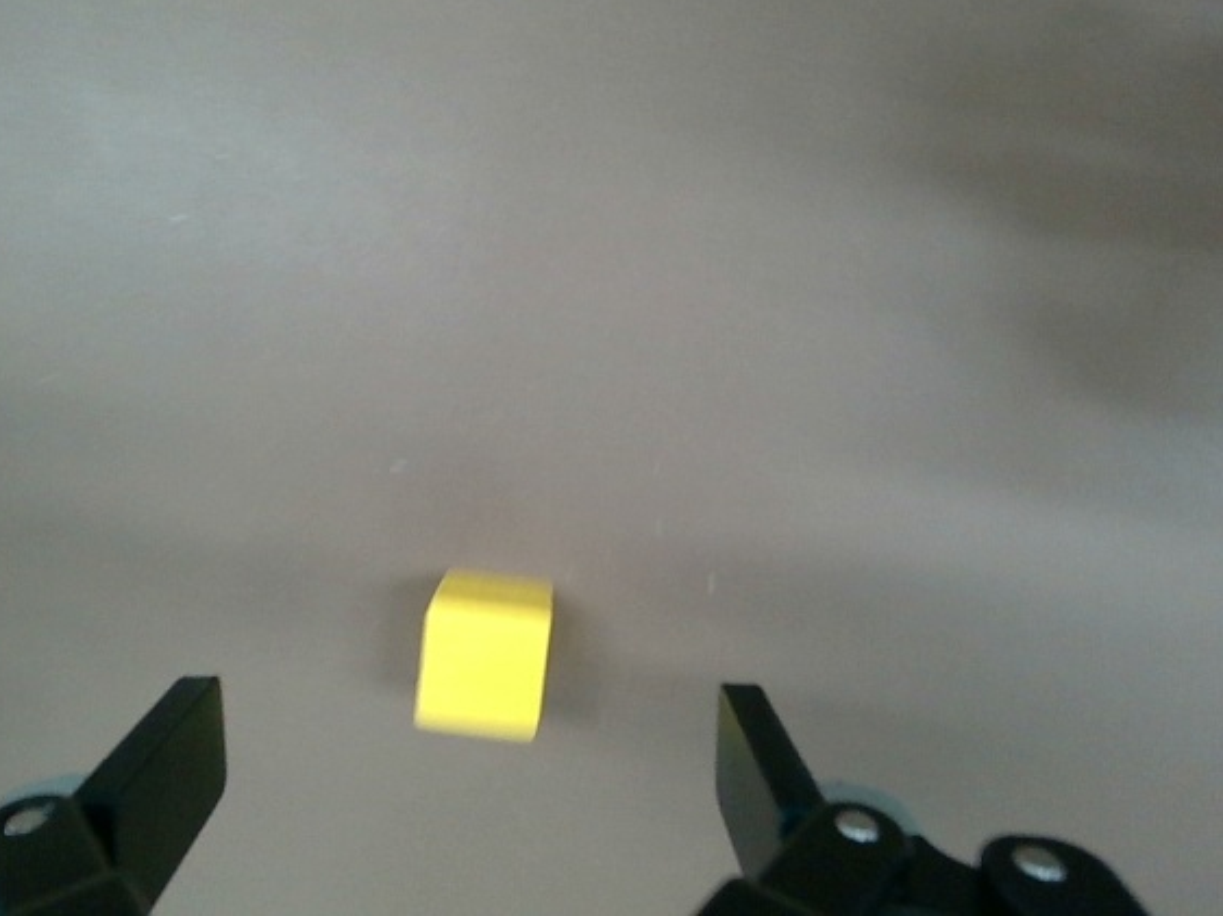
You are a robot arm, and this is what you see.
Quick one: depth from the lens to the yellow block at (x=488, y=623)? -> Looks like 32.9 centimeters.
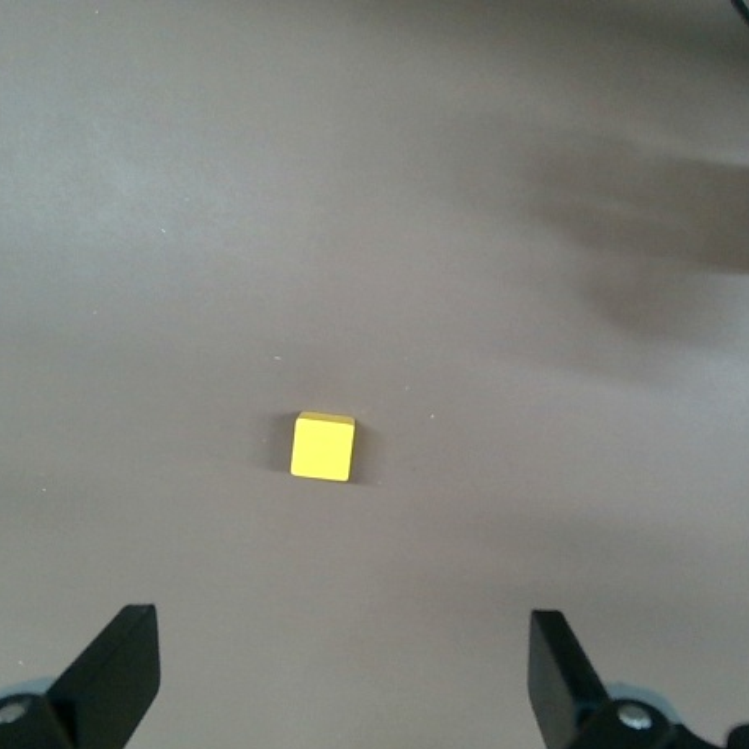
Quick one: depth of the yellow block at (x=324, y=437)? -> Looks like 52.8 centimeters.
